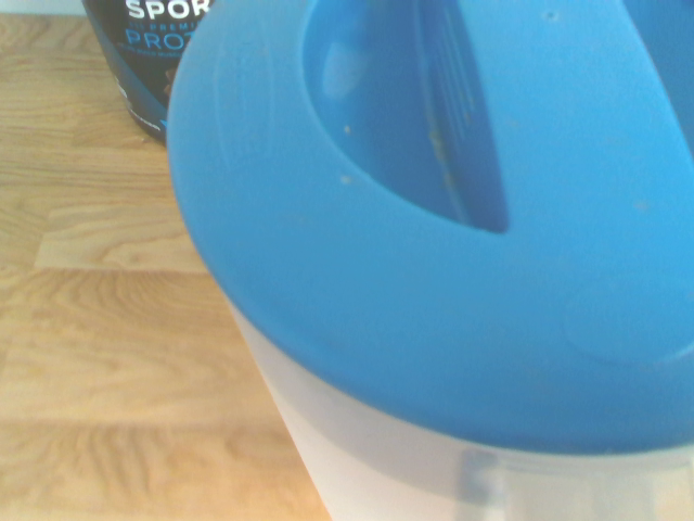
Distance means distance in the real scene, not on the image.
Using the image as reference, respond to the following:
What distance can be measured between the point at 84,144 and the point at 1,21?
0.15 m

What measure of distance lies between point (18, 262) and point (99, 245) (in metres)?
0.05

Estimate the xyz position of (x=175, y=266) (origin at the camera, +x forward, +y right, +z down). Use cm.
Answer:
(43.2, -11.4, 0.8)

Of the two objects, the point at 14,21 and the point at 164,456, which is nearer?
the point at 164,456

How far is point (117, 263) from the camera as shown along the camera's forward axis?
0.43m

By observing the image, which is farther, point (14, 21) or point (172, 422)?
point (14, 21)

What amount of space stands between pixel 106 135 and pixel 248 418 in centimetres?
23.8

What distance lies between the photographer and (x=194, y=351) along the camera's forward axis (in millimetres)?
405

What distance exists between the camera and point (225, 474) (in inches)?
14.54

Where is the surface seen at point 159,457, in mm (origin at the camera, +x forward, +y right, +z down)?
(374, -106, 115)

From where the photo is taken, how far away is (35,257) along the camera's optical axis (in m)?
0.43

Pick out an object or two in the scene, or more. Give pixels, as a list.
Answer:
- blue lid (434,216)

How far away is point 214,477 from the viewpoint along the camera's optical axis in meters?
0.37

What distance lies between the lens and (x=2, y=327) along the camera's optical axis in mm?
410

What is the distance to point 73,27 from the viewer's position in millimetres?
532

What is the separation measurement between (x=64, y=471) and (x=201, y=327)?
10.9cm

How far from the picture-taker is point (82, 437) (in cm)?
37.9
